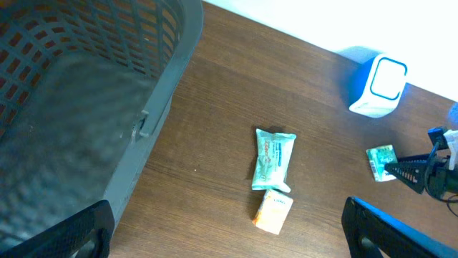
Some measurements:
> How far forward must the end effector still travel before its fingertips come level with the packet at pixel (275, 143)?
about 0.357 metres
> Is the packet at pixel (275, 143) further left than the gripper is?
no
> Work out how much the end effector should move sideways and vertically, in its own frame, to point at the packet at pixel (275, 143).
right by 0.097 metres, down by 0.170 metres
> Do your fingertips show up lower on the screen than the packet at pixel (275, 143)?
yes
